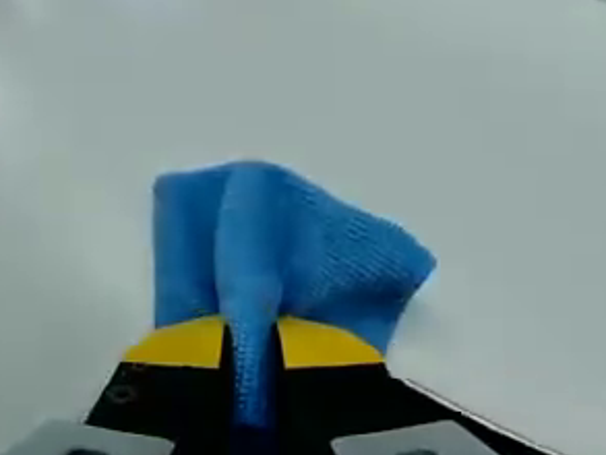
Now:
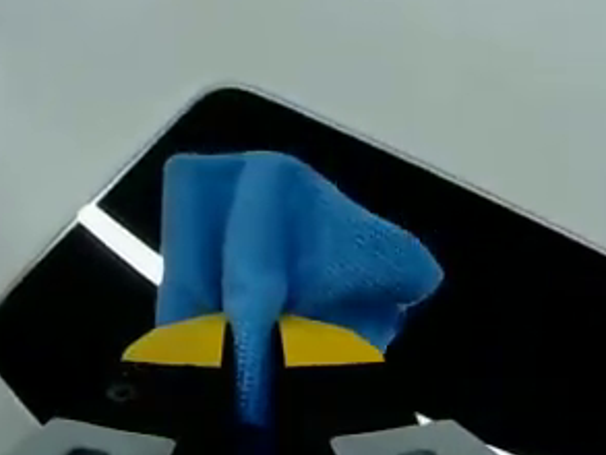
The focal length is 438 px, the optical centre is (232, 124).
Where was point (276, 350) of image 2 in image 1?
on the gripper
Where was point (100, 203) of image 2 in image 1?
hidden
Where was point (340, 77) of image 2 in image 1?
hidden
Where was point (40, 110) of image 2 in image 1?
[10, 269]
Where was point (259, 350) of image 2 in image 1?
on the gripper
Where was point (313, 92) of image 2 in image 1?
hidden
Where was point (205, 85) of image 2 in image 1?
hidden
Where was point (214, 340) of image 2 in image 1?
on the gripper
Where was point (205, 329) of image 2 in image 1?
on the gripper
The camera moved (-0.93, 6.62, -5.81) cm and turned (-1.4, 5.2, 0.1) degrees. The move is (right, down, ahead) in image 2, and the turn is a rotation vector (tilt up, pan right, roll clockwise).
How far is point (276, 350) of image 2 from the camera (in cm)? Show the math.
In image 1: it moves with the camera, so can't triangulate
Estimated depth ~ 9.2 cm
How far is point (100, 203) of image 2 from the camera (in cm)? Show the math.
In image 1: hidden, so can't triangulate
Estimated depth ~ 16.6 cm
